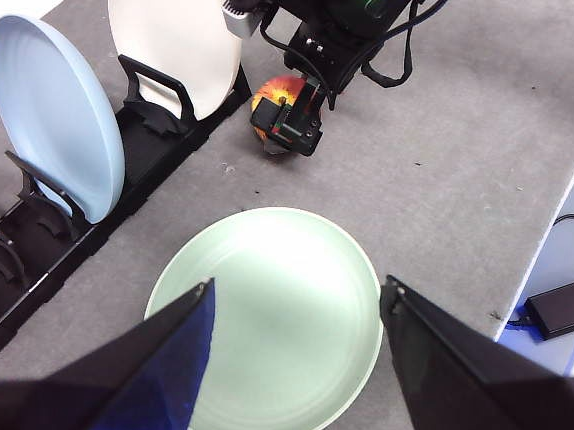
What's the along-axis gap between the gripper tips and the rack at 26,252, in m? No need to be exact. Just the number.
0.30
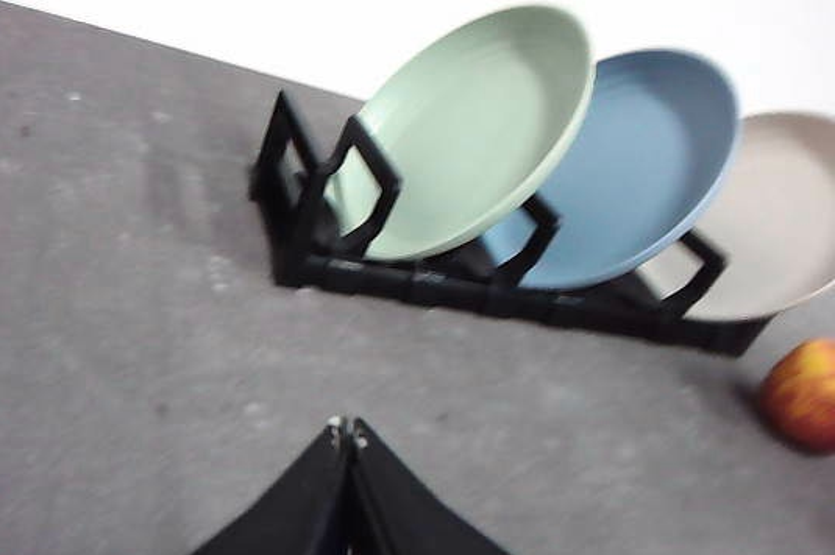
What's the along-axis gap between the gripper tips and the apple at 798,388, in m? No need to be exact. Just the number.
0.30
